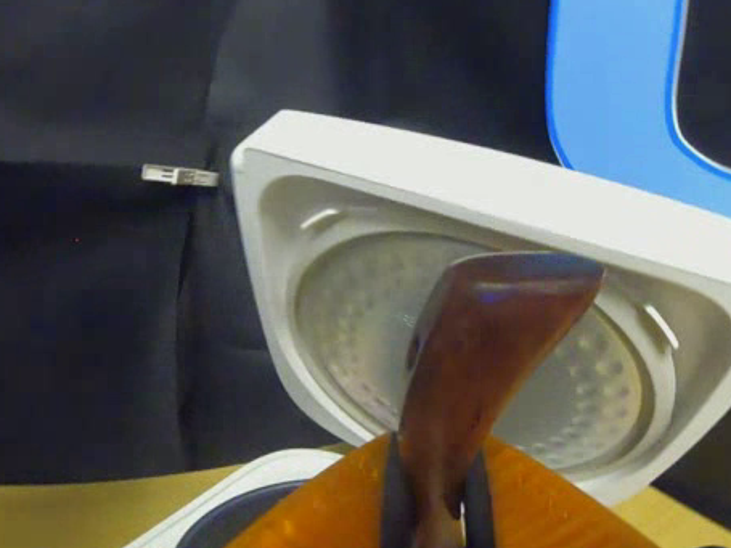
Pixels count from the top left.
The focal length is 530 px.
Say the depth of the point at column 179, row 98. Roughly is fine.

Roughly 463 mm

How much further from the lens than the point at column 577, row 119 is the point at column 40, row 188? Roughly is fine.

Roughly 262 mm

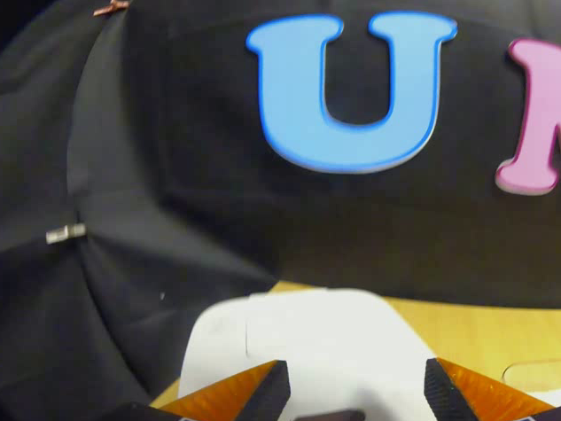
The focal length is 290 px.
Say the depth of the point at column 404, row 164. Roughly is fine.

Roughly 409 mm

